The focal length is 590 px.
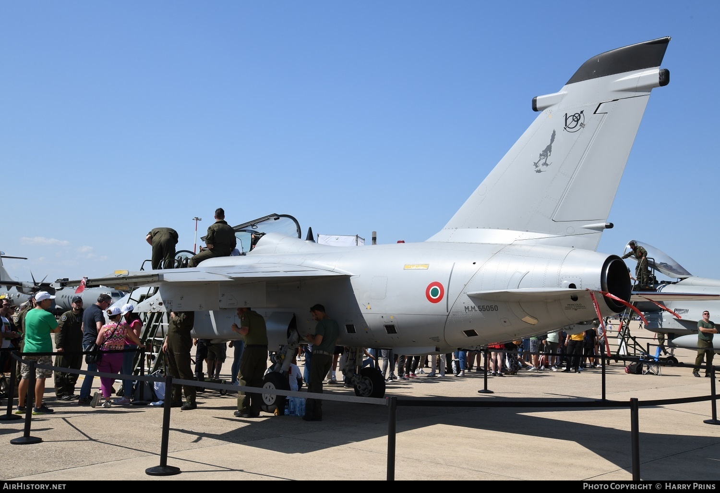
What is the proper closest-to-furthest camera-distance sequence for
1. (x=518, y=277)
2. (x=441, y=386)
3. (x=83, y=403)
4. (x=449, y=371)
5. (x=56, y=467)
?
(x=56, y=467), (x=518, y=277), (x=83, y=403), (x=441, y=386), (x=449, y=371)

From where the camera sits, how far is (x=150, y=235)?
39.5ft

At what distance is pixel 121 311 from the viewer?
1041 centimetres

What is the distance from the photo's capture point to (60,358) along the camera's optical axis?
10508mm

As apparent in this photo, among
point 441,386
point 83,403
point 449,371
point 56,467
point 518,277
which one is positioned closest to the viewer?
point 56,467

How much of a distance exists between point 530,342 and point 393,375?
7.02m

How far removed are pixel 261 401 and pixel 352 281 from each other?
2482 millimetres

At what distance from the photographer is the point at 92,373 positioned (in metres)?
6.95

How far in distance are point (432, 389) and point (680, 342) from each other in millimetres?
10954

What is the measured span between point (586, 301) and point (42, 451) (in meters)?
6.38

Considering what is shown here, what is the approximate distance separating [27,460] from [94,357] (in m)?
4.36

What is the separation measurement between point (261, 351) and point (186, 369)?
143cm

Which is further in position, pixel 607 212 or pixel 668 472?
pixel 607 212

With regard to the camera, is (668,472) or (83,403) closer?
(668,472)

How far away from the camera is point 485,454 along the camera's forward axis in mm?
6883

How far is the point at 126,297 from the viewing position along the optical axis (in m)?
12.0

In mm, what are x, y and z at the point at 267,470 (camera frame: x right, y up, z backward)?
(-908, -2196, -5844)

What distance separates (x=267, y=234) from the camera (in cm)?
1160

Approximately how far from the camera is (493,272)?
7.79 m

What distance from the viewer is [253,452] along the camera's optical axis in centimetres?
666

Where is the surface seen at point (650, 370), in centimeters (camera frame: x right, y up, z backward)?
(917, -392, -1877)

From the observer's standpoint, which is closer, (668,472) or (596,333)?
(668,472)

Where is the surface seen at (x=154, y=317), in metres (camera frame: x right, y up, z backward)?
(-4.06, -1.41, -11.73)
